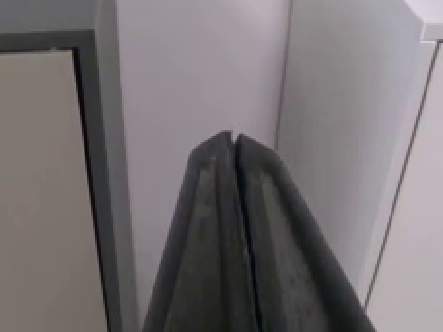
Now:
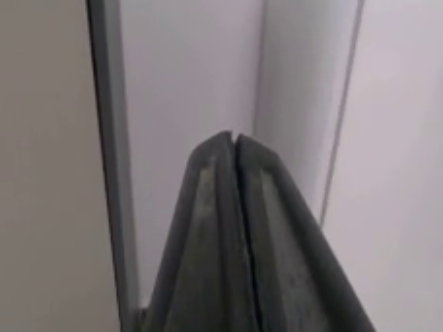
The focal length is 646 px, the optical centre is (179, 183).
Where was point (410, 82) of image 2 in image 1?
out of view
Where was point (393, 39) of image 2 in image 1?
out of view
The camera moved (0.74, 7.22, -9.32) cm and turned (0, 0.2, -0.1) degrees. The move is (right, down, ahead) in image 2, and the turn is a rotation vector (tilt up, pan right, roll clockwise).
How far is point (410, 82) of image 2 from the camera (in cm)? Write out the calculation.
Same point in image 1: out of view, so can't triangulate
Depth ~ 47.9 cm
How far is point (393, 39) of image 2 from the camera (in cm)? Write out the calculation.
Same point in image 1: out of view, so can't triangulate
Depth ~ 45.4 cm
